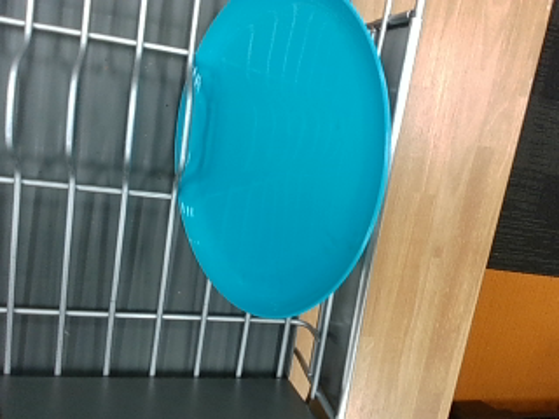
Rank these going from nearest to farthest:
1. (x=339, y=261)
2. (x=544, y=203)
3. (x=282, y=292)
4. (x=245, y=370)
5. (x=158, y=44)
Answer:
1. (x=339, y=261)
2. (x=282, y=292)
3. (x=158, y=44)
4. (x=245, y=370)
5. (x=544, y=203)

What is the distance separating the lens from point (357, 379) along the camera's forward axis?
0.470 metres

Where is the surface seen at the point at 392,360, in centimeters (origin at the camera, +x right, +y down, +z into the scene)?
(9.2, 13.5, 47.5)

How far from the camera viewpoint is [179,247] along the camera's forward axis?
0.366 m

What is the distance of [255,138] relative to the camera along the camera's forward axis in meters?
0.301

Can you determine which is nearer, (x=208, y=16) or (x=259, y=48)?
(x=259, y=48)

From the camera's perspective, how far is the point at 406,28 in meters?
0.299

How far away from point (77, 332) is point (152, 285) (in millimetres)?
57

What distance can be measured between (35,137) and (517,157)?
1.186 metres

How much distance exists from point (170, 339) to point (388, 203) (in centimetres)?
20.1

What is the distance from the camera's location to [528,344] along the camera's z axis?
4.662 feet

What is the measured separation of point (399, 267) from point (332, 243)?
0.720 feet

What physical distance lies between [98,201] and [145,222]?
3.3cm

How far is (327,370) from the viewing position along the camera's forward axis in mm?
360

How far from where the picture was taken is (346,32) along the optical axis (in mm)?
244

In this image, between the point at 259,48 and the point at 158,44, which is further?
the point at 158,44

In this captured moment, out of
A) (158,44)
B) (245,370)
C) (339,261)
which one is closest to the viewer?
(339,261)

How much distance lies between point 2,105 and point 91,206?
0.080 meters

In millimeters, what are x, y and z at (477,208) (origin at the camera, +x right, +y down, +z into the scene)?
(163, 0, 461)

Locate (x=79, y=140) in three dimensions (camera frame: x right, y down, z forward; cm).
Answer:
(-13.3, -4.3, 34.1)

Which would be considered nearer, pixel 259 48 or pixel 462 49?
pixel 259 48

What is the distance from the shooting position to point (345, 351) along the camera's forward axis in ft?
1.108

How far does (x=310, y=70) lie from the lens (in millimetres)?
267
